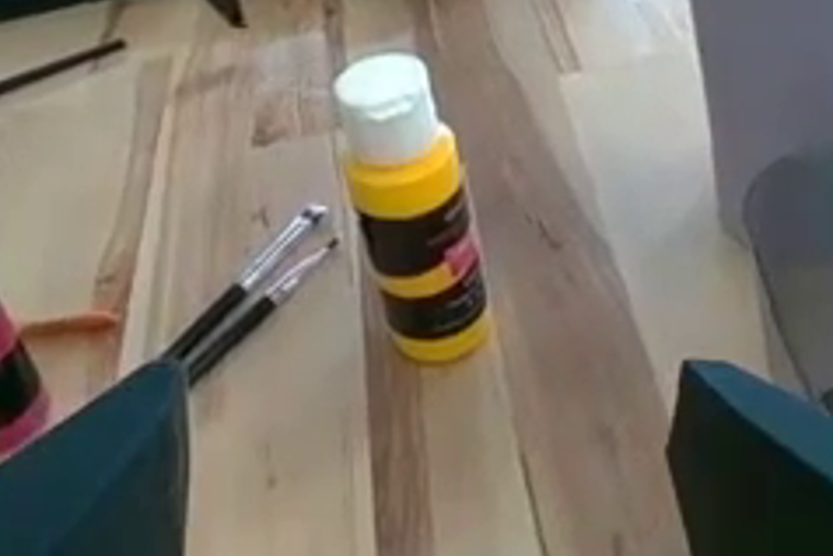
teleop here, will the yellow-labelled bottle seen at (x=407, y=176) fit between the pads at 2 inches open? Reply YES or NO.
YES
